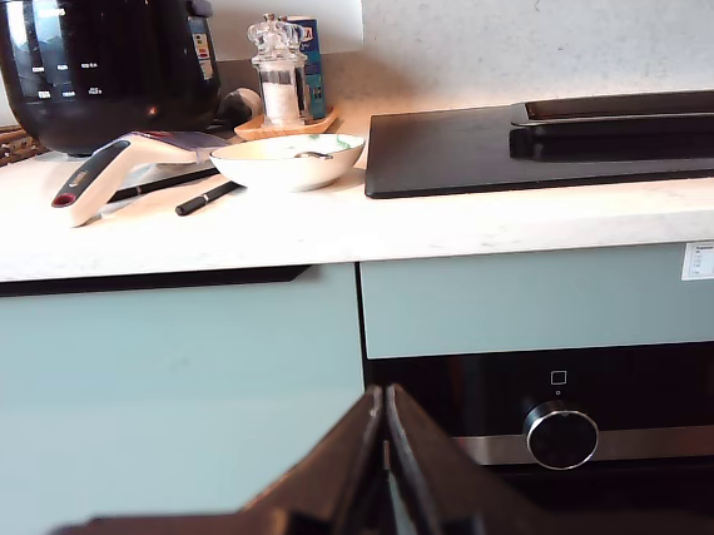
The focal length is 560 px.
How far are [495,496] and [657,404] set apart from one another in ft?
1.207

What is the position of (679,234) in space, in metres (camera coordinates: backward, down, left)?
(-0.330, -0.019, -0.189)

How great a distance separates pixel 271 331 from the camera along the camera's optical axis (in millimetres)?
406

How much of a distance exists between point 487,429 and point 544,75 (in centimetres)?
63.2

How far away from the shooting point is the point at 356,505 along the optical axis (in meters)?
0.091

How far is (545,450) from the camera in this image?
405mm

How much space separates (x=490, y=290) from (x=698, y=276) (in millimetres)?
124

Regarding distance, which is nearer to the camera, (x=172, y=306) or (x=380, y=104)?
(x=172, y=306)

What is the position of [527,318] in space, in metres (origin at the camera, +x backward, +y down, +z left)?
(-0.374, 0.034, -0.114)

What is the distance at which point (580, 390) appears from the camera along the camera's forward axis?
392 mm

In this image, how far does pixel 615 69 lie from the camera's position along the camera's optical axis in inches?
33.43

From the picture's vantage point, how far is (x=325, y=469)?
9.1 centimetres

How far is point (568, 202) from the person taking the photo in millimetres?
368

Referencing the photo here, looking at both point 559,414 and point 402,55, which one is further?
point 402,55

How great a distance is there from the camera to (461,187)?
413mm

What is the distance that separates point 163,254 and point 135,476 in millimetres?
213

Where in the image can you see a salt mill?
(278,72)
